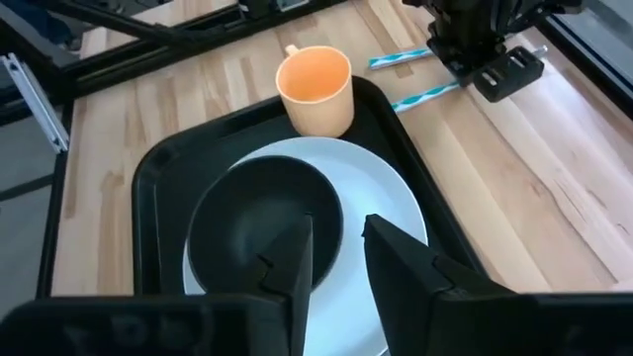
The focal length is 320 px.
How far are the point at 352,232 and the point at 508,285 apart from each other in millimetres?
160

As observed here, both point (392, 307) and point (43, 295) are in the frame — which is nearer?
point (392, 307)

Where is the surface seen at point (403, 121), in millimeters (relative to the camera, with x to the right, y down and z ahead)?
(115, -72, 418)

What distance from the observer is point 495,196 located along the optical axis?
352 mm

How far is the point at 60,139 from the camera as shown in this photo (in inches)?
19.83

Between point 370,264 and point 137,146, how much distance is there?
1.583ft

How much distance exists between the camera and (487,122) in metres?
0.395

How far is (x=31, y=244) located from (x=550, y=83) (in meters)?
0.719

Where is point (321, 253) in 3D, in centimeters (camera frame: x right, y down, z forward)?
(0.7, 7.1, 29.6)

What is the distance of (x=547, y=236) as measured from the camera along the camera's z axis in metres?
0.324

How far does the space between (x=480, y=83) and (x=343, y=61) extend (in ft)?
0.474

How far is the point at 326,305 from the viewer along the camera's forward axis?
326mm

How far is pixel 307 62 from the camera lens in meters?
0.382

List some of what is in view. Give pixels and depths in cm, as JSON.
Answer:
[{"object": "orange cup", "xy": [316, 89], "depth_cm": 40.5}]

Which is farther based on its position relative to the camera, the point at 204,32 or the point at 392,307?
the point at 204,32

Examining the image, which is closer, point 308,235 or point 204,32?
point 308,235

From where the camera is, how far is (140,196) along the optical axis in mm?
420

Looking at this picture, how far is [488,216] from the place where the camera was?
0.344m
